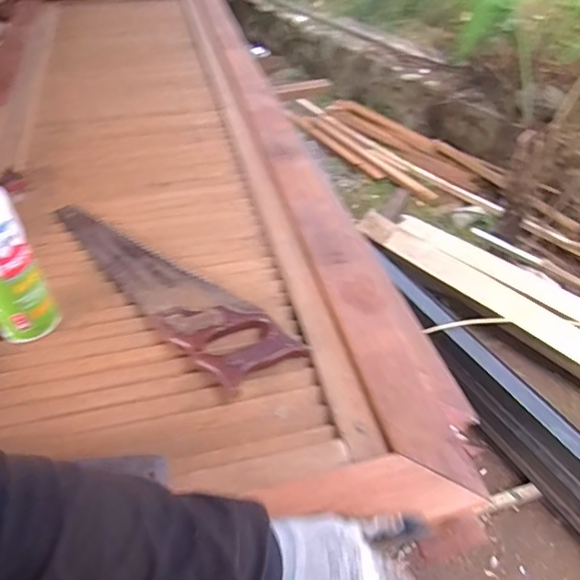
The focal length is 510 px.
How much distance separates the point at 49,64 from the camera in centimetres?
123.9

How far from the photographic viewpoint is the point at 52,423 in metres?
0.542

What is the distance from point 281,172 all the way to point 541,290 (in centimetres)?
215.5

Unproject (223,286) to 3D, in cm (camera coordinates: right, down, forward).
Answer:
(-8.9, -0.4, 68.5)

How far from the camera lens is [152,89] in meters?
1.144

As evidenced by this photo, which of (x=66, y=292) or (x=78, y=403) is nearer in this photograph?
(x=78, y=403)

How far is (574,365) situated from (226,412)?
2162 mm

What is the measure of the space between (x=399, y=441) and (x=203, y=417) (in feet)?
0.668

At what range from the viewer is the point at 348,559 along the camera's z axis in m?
0.377

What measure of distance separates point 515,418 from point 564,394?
23.81 inches

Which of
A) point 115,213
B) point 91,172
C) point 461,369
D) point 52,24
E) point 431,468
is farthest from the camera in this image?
point 461,369

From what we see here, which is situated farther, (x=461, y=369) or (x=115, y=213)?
(x=461, y=369)

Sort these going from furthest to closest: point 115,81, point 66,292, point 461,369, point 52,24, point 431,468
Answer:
1. point 461,369
2. point 52,24
3. point 115,81
4. point 66,292
5. point 431,468

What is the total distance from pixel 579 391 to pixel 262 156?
6.861 ft

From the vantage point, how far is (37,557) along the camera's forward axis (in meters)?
0.316

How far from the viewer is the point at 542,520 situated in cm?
191.9

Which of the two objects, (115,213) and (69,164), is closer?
(115,213)

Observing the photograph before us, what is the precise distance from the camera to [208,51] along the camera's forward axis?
1263 millimetres

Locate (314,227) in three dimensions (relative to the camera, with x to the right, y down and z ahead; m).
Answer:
(0.035, -0.090, 0.744)

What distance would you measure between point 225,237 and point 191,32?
885mm

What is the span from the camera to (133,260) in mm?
723

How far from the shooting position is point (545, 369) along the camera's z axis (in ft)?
8.017

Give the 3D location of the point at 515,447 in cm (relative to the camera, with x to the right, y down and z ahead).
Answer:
(84.5, 59.2, 192.9)
